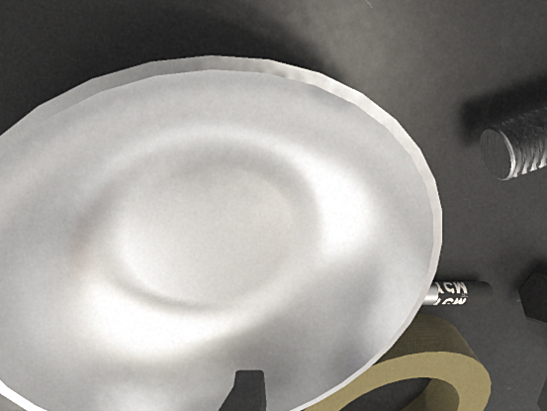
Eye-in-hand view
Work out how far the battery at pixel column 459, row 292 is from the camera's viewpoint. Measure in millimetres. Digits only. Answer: 203
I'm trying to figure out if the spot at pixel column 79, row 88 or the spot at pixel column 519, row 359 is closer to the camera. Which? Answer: spot at pixel column 79, row 88
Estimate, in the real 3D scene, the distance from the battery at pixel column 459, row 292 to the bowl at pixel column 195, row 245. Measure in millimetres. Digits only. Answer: 122
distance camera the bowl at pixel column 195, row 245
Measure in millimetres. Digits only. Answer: 163
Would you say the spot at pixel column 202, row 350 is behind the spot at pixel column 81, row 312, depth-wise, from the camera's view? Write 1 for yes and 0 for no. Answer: 1
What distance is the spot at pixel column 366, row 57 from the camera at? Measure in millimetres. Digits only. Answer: 144
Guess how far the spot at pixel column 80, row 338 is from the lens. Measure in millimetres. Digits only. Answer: 161
